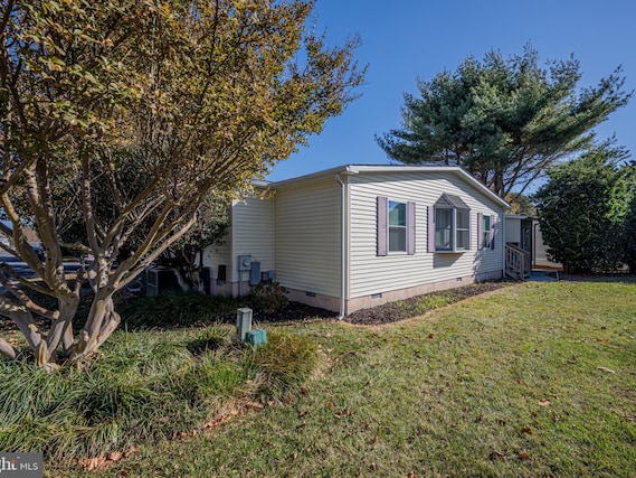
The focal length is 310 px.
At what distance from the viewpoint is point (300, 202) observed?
8.40 metres

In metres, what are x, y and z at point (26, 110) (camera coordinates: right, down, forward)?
(-2.84, -1.25, 3.11)

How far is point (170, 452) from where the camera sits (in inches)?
109

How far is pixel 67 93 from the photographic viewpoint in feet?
10.0

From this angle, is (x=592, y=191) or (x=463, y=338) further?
(x=592, y=191)

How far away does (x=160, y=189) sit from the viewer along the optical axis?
209 inches

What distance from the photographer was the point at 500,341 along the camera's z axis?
538 cm

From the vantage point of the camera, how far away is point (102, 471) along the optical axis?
8.40 feet

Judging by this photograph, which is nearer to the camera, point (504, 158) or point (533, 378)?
point (533, 378)

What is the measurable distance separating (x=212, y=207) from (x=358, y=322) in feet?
14.3

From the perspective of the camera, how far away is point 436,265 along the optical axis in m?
9.88

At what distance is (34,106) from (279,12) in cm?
253

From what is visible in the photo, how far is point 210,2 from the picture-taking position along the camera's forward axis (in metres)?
3.11

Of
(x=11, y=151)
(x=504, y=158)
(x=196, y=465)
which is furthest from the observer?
(x=504, y=158)

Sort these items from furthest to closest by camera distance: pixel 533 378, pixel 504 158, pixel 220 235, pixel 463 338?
pixel 504 158, pixel 220 235, pixel 463 338, pixel 533 378

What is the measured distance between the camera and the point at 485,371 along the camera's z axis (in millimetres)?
4259

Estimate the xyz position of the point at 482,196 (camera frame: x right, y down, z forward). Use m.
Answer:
(6.39, -1.65, 12.07)

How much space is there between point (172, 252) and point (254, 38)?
6.15m

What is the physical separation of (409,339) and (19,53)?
589 centimetres

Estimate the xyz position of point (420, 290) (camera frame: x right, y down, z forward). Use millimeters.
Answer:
(3073, 1534, 9301)

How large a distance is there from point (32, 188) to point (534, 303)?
1017 centimetres

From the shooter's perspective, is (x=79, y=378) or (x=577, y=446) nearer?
(x=577, y=446)

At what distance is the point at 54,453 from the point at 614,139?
2491 centimetres
